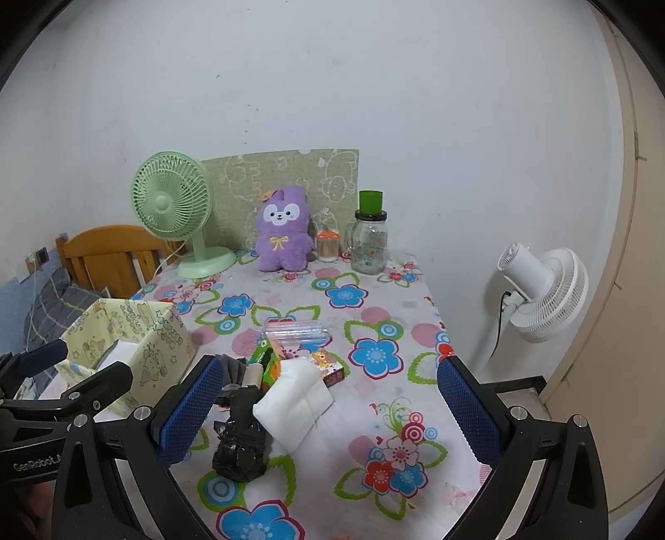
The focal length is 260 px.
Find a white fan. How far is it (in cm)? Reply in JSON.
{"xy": [550, 283], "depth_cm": 48.1}
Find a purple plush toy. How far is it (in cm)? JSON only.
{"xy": [285, 242], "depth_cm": 58.0}
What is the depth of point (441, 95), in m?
0.480
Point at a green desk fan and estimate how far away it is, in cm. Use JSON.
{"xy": [171, 197], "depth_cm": 44.5}
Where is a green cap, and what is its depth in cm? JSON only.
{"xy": [370, 199], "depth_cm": 51.5}
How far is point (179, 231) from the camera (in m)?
0.502
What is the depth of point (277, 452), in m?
0.229
